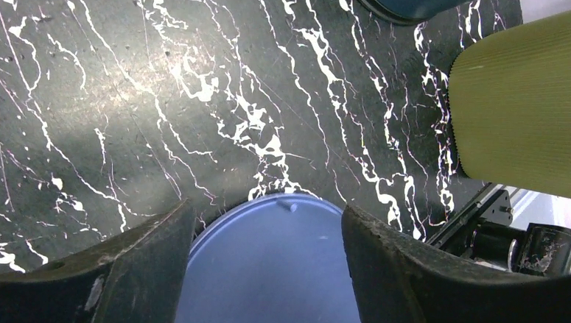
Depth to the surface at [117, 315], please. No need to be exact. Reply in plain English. Roughly 8 centimetres from the viewpoint.
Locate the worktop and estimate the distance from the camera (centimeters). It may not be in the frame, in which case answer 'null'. [112, 99], 24 centimetres
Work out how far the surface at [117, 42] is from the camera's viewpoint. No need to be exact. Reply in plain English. That's 24 centimetres.
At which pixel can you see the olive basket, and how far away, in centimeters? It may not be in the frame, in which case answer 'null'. [524, 99], 37 centimetres
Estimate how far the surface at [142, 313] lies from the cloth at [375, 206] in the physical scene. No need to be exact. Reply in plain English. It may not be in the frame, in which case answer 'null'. null
